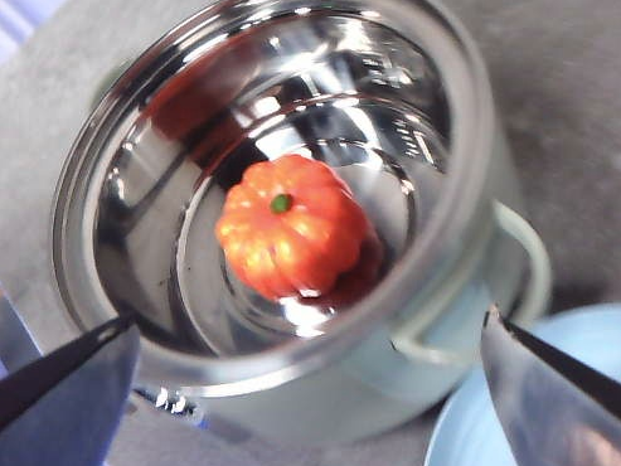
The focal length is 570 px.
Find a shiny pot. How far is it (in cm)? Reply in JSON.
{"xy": [188, 110], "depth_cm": 36.4}
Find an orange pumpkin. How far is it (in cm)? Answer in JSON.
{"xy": [289, 226], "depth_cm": 28.9}
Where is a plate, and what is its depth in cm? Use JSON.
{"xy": [479, 461], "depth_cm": 29.7}
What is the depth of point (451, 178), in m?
0.231
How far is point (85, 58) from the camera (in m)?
0.631
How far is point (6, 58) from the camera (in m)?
0.700
